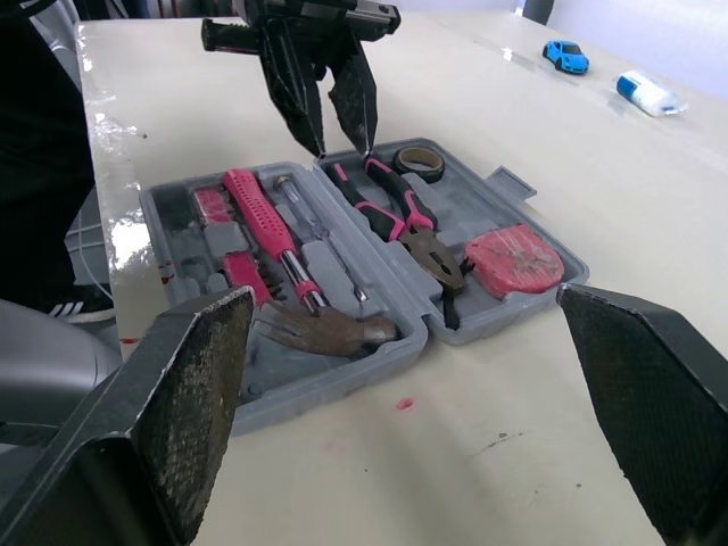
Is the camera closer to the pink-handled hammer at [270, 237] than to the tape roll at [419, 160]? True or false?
True.
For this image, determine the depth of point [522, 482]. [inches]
Approximately 8 inches.
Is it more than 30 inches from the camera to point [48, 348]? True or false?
False.
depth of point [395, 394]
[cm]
Approximately 23 centimeters.
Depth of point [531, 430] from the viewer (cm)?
Approximately 22 centimeters.
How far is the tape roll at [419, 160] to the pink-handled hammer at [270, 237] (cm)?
Approximately 16 centimeters.
